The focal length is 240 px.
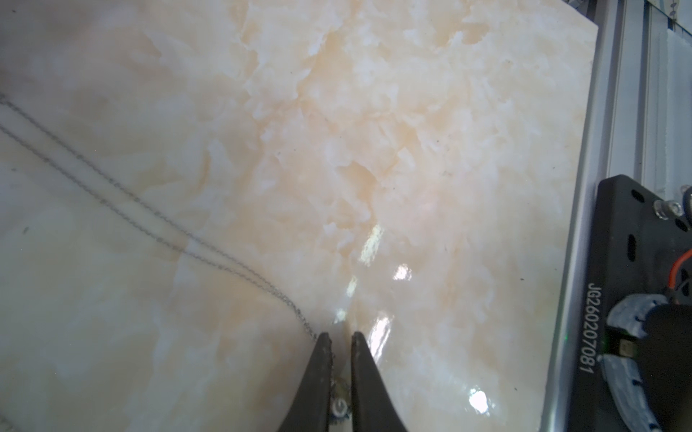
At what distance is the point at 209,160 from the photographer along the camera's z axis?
10.7 cm

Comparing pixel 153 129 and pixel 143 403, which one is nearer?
pixel 143 403

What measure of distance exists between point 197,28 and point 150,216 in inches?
3.55

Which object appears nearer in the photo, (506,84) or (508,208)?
(508,208)

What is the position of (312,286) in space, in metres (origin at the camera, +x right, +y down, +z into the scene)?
(-0.013, 0.030, 0.104)

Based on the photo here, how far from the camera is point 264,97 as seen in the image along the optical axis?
120 millimetres

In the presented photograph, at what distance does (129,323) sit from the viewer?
87 mm

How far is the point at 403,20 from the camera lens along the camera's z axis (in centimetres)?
15.3

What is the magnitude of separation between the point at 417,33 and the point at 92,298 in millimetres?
203

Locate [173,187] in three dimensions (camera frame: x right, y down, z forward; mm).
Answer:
(-71, -9, 101)

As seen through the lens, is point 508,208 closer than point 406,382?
No

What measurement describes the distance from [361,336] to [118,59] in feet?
0.50

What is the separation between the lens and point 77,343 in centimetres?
8.3

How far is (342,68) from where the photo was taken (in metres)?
0.13

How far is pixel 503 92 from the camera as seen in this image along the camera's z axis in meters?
0.16

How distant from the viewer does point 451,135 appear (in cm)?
14.0

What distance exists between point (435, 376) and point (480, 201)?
86mm
